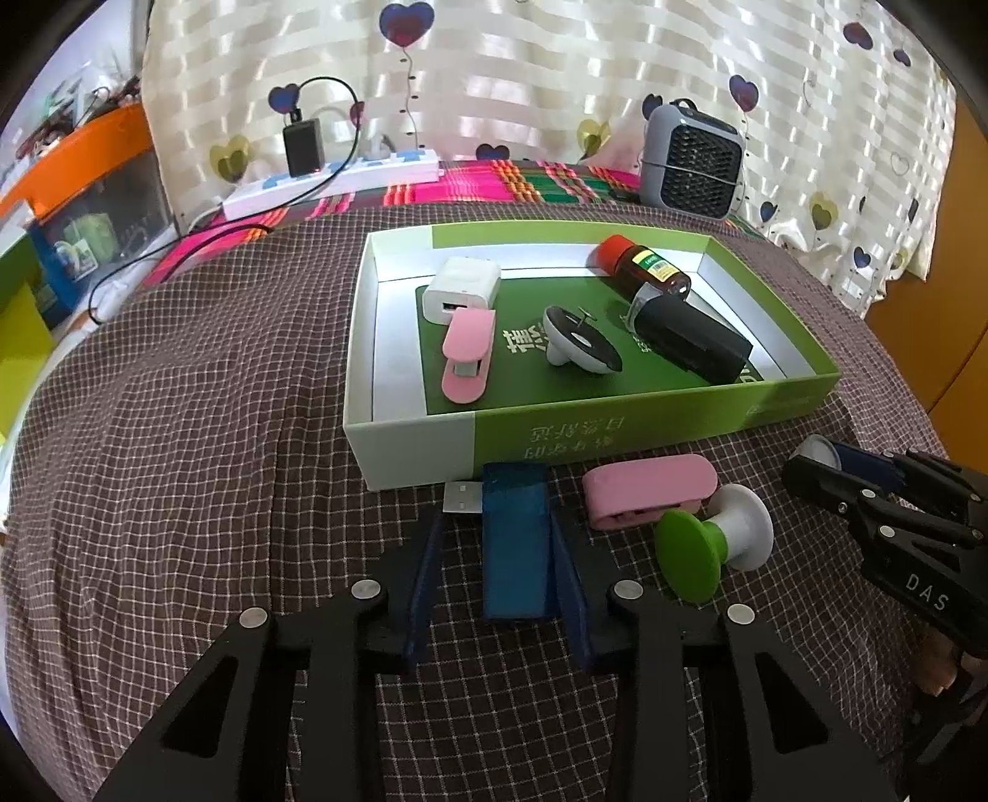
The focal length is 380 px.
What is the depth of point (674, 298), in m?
0.172
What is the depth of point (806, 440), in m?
0.137
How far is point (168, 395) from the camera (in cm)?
15.2
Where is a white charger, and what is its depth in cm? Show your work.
Position in the image: (468, 282)
Endpoints: (427, 287), (495, 296)
Size in pixels = sqrt((495 - 427)^2 + (296 - 287)^2) = 69 px
True size: about 3.3 cm
Distance from the camera = focal length * true size / size in pixels = 380 * 3.3 / 69 = 18.2 cm
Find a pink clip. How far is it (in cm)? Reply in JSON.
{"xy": [636, 491], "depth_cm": 11.6}
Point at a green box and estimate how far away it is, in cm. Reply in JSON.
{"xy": [402, 446], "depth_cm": 11.1}
